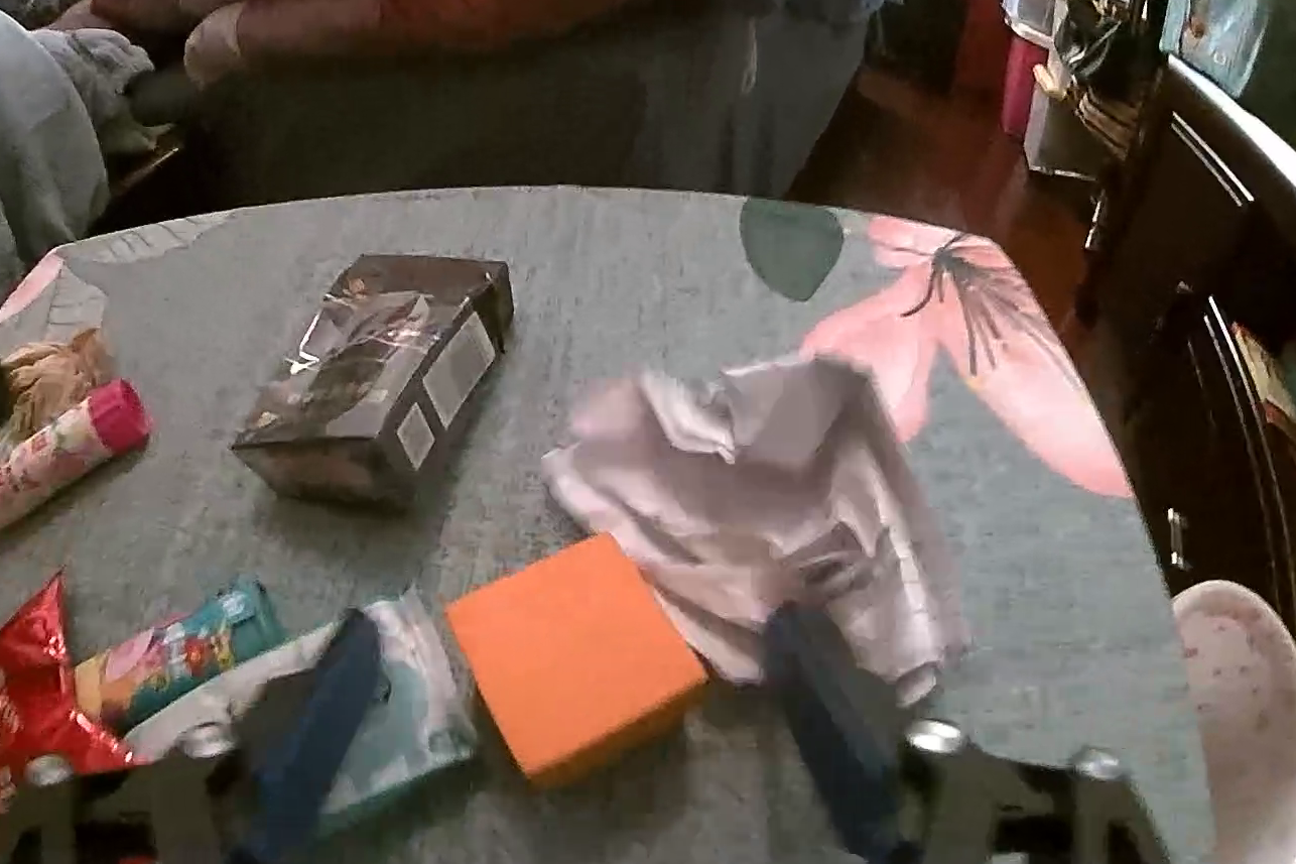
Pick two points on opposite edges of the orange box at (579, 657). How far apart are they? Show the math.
Real size ≈ 3.5 cm
Edges: (482, 705), (667, 615)
Apparent size = sqrt((667 - 482)^2 + (705 - 615)^2) = 206 px
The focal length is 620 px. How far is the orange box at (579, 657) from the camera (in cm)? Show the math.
Depth = focal length * real size / apparent size = 620 * 3.5 / 206 = 10.5 cm
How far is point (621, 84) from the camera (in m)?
0.373
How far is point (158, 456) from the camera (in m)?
0.174
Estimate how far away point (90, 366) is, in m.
0.185
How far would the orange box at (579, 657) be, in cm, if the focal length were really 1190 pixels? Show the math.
Depth = focal length * real size / apparent size = 1190 * 3.5 / 206 = 20.2 cm
